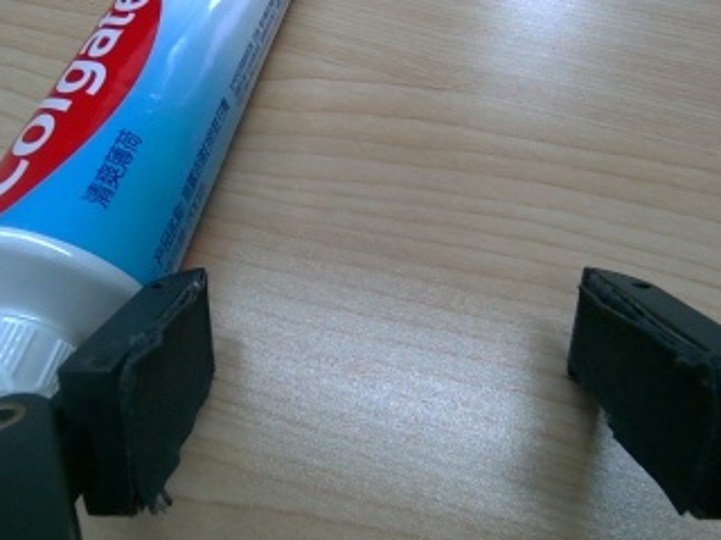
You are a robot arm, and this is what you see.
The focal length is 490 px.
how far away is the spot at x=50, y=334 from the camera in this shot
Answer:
0.081 metres.
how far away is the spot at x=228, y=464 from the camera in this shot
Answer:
0.097 metres.
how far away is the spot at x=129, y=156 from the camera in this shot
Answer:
0.091 metres.
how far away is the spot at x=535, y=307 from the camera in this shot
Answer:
0.114 metres.
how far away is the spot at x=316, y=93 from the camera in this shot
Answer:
0.145 metres.
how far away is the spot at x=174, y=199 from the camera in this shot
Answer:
0.098 metres.
